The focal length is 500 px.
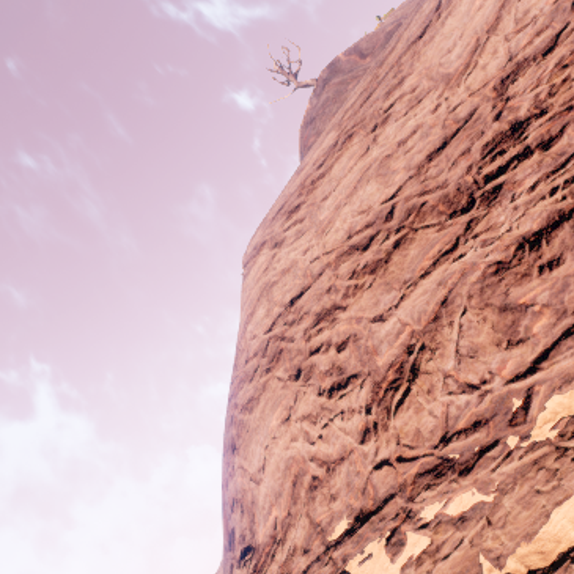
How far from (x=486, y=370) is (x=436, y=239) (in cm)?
221

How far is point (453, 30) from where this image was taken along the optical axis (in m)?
9.07

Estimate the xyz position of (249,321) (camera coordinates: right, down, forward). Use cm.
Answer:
(-77, 76, 1028)

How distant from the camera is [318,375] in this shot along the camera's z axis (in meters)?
6.46

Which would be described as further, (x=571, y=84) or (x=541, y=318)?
(x=571, y=84)

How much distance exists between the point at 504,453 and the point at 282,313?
5.81m

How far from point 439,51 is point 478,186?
4.41 m

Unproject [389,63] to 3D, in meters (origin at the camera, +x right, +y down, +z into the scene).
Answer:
(2.16, -4.63, 11.50)

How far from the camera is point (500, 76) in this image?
6869 millimetres

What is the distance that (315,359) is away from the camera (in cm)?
676

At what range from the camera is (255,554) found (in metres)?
6.29

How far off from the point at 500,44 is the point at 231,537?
8.08 m

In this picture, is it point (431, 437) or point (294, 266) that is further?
point (294, 266)

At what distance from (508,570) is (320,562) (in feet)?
8.67

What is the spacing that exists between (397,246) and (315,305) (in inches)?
66.2

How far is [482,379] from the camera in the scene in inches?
159

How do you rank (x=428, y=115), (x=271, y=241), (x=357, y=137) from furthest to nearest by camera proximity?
1. (x=271, y=241)
2. (x=357, y=137)
3. (x=428, y=115)

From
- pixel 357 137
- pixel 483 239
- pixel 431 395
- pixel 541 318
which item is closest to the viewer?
pixel 541 318

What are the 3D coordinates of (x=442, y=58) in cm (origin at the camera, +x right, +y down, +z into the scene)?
(253, -363, 889)

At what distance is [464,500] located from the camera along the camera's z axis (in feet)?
10.5

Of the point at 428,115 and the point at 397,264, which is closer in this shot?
the point at 397,264

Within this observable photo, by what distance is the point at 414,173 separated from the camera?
7487 millimetres

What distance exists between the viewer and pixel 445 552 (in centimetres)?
287
